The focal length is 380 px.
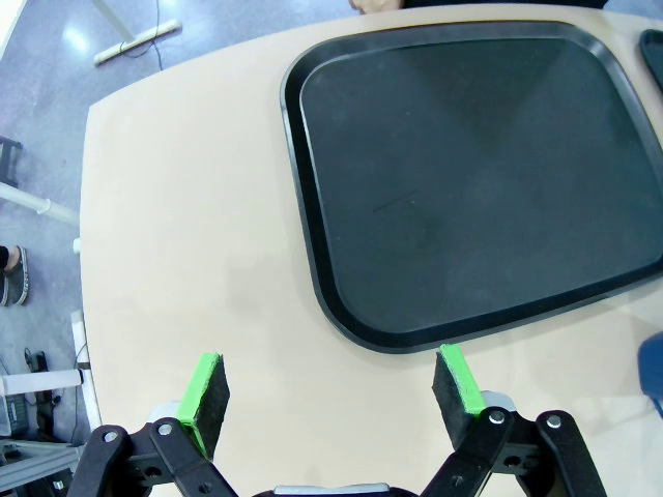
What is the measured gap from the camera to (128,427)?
0.859 feet

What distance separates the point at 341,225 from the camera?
272 mm

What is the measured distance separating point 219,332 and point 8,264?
5.436 ft

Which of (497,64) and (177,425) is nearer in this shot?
(177,425)

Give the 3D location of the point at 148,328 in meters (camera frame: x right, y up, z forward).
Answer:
(-0.148, -0.060, 0.276)

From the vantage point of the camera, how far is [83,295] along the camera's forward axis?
28.7 centimetres

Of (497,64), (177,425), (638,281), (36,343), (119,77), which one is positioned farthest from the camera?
(119,77)

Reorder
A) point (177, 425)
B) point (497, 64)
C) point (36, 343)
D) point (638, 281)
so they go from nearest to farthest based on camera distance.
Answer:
point (177, 425)
point (638, 281)
point (497, 64)
point (36, 343)

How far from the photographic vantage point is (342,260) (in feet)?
0.879

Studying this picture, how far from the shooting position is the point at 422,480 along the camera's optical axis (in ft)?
0.778

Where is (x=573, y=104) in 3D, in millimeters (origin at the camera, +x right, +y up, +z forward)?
(220, 137, 271)

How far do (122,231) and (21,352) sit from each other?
5.116ft

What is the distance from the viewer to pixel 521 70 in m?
0.281

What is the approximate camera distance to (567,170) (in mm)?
262

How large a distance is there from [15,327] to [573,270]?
1908 millimetres

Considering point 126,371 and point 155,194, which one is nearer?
point 126,371

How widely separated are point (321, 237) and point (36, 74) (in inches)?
93.70

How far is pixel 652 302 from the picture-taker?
237 mm

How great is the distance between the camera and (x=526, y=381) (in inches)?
9.49

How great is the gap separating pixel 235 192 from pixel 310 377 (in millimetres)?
153

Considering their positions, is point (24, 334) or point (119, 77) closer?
point (24, 334)

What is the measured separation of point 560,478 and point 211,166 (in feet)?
0.997

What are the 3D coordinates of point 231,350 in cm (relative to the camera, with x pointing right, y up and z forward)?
(-7.4, -7.1, 26.8)
